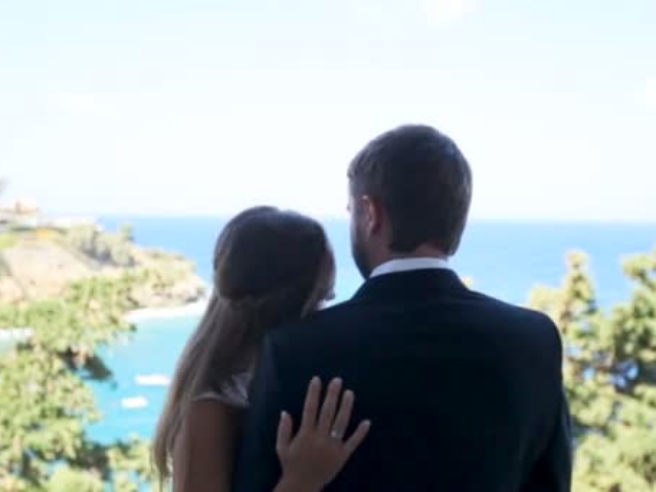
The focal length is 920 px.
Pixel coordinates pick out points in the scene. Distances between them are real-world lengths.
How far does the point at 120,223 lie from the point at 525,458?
342 centimetres

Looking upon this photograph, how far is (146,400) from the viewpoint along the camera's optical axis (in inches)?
159

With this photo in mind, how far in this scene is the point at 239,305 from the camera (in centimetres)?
95

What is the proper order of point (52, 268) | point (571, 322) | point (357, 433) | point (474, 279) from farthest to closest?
point (52, 268) → point (571, 322) → point (474, 279) → point (357, 433)

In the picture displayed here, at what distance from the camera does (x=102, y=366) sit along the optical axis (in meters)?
3.87

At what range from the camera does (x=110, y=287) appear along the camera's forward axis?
3.82 metres

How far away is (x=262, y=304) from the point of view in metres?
0.94

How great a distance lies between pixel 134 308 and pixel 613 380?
1958 mm

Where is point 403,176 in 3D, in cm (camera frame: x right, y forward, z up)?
(7, 85, 6)

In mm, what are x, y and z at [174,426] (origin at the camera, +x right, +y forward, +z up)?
(-158, 951, -187)

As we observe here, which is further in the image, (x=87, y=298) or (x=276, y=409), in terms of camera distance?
(x=87, y=298)

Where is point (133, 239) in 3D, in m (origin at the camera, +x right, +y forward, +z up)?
(-0.88, 4.17, 0.03)

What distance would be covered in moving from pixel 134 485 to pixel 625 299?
2064 mm

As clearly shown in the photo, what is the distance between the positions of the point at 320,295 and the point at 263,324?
66 mm

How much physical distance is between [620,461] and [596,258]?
75cm

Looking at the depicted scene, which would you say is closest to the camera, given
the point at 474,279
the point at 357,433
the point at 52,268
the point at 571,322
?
the point at 357,433

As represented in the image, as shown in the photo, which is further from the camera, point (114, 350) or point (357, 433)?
point (114, 350)

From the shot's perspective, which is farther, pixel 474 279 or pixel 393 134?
pixel 474 279

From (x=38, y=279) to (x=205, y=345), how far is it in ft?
12.0

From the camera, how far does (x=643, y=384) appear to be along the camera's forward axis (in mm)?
3448

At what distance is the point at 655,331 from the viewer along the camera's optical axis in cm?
340

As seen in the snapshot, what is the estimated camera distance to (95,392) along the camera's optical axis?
3.84 meters

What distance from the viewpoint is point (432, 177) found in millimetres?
849
